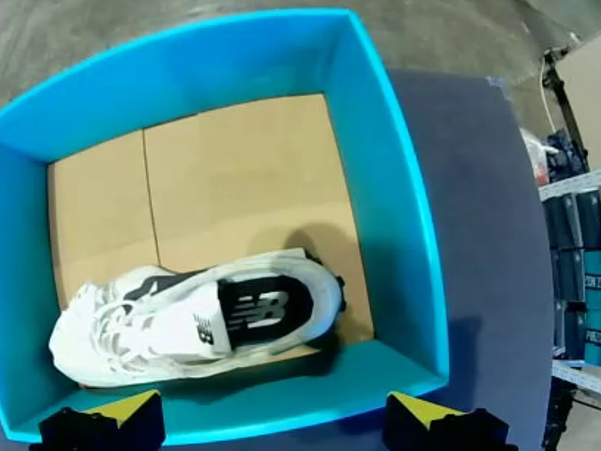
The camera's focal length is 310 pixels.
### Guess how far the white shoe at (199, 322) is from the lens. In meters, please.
It's 0.206 m away.

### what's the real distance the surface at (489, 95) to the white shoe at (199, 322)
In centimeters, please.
~50.6 cm

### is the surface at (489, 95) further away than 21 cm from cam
Yep.

